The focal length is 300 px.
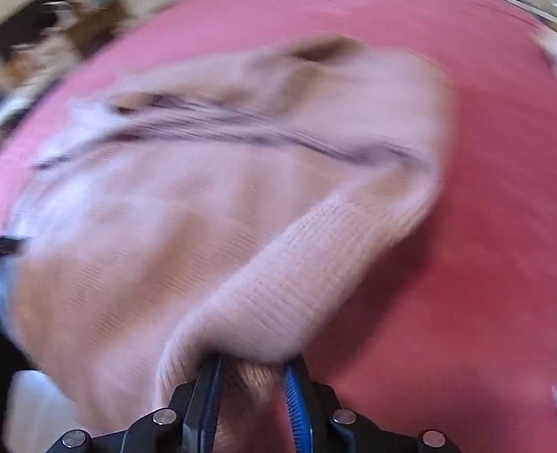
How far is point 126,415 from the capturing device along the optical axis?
11.4 cm

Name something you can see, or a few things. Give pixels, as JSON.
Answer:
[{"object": "cover", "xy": [478, 255]}, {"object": "sweater", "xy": [184, 191]}]

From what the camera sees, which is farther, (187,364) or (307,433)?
(187,364)

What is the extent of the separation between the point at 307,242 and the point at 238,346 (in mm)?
47

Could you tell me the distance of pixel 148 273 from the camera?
0.501ft

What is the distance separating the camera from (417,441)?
5.9 cm

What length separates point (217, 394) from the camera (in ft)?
0.275

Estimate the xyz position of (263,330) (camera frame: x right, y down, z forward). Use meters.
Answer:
(-0.005, 0.036, 0.099)

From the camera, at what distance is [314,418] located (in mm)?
70

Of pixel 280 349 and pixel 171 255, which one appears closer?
pixel 280 349

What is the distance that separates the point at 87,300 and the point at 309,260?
132 millimetres

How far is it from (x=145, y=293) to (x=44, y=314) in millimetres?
90

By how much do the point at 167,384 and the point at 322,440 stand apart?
6.2 cm

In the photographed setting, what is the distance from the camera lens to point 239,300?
0.103 meters

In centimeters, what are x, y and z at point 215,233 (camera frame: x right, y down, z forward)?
(-3.4, 0.4, 16.2)

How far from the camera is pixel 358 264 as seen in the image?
11.1 centimetres

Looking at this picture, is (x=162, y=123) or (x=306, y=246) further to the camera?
(x=162, y=123)

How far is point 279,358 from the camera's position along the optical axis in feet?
0.326
